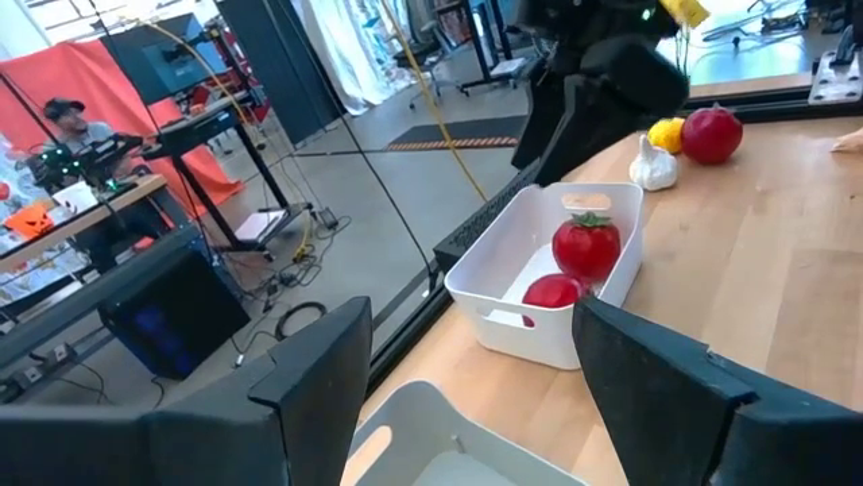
Prompt: How far should I advance the hand so its fingertips are level with the white basket at [507, 258]? Tell me briefly.
Response: Roughly 0.368 m.

Prompt: Right or left: which way to slide the gripper toward the white basket at [507, 258]? Tell me briefly.
Response: Right, judging by the image.

